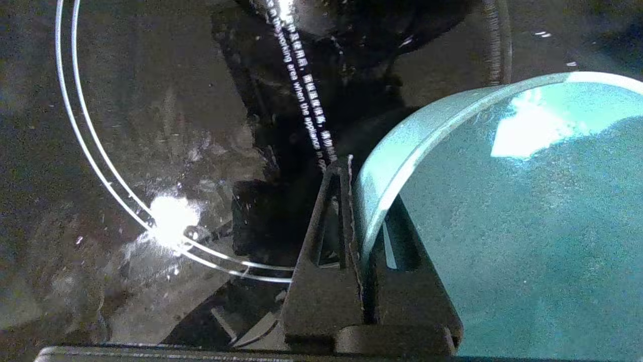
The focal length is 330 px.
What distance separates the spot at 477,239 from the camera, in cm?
approximately 15.6 cm
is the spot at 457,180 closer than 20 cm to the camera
yep
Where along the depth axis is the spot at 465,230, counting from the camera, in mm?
approximately 155 mm
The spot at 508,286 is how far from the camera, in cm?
approximately 15.7 cm
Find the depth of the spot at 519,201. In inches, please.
approximately 6.0 in
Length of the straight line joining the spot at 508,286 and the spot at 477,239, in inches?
approximately 1.1 in
